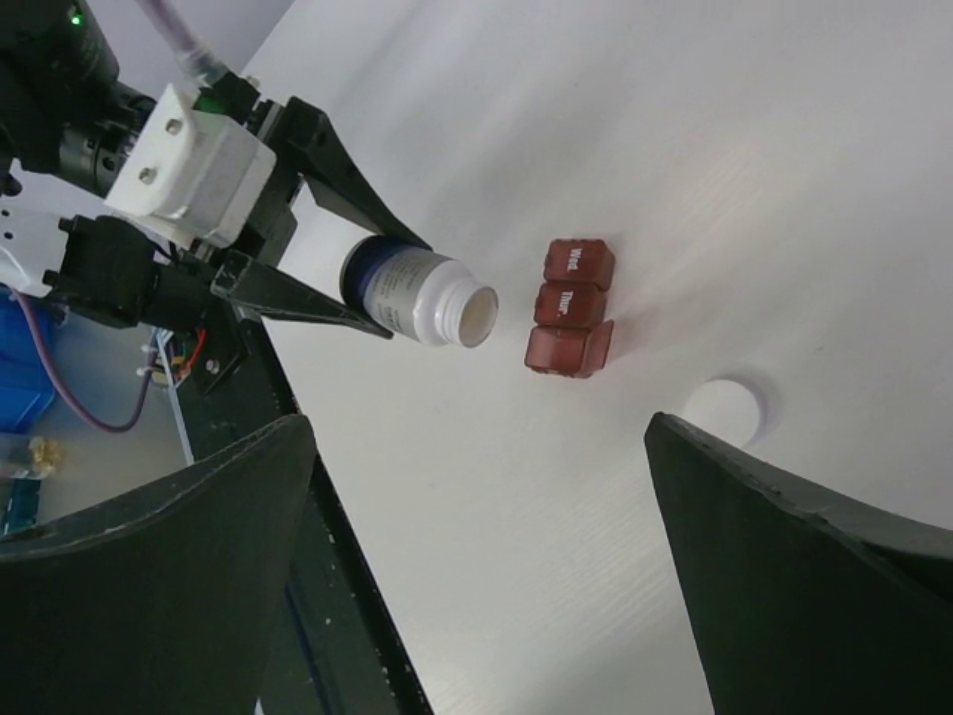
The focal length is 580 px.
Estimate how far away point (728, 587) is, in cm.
10.1
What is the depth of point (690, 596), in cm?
12.1
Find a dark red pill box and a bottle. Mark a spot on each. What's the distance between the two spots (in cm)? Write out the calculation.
Dark red pill box: at (574, 259), depth ≈ 36.4 cm
Bottle: at (422, 294), depth ≈ 30.6 cm
Difference across the image ≈ 9.3 cm
Depth difference = 36.4 − 30.6 = 5.8 cm
Total distance = √(difference across the image² + depth difference²) = √(9.3² + 5.8²) = 11.0 cm
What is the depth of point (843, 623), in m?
0.069
